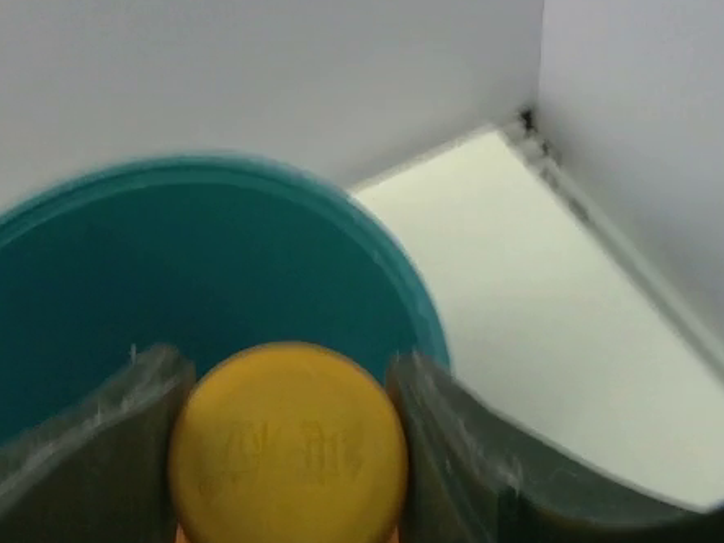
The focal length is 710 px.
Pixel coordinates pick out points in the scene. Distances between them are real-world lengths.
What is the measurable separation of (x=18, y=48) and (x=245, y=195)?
0.756ft

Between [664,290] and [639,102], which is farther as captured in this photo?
[664,290]

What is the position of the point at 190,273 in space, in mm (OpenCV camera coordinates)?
(-90, 1, 365)

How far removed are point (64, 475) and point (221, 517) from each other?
0.100ft

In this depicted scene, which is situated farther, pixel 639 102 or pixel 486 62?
pixel 486 62

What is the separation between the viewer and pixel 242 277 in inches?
14.38

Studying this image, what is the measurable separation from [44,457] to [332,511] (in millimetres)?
41

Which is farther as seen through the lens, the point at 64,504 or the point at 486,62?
the point at 486,62

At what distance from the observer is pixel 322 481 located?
10.3cm

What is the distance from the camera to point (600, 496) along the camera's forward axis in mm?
74

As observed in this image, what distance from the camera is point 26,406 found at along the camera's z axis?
34.3cm

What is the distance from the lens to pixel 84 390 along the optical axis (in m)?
0.38

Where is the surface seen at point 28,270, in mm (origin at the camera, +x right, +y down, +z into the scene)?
(-158, 0, 323)

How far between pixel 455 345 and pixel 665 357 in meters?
0.15

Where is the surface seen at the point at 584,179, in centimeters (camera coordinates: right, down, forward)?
(19.6, -8.2, 64.9)

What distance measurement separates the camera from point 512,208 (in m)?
0.62

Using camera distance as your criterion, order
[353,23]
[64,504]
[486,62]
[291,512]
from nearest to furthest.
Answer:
[64,504], [291,512], [353,23], [486,62]

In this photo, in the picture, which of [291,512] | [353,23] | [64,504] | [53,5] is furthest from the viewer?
[353,23]

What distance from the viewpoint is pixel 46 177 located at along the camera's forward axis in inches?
20.28

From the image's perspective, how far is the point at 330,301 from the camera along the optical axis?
1.131 feet

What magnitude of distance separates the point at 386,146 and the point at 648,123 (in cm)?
21.7

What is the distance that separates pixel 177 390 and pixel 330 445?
0.099 feet

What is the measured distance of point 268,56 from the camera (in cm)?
52.3
